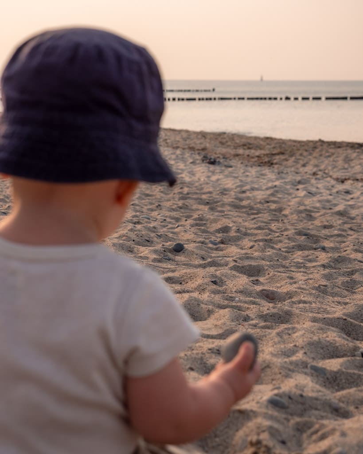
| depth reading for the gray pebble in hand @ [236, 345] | 82.1 cm |
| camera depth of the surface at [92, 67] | 68.4 cm |
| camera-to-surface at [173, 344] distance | 69.1 cm |
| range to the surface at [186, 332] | 69.6 cm |
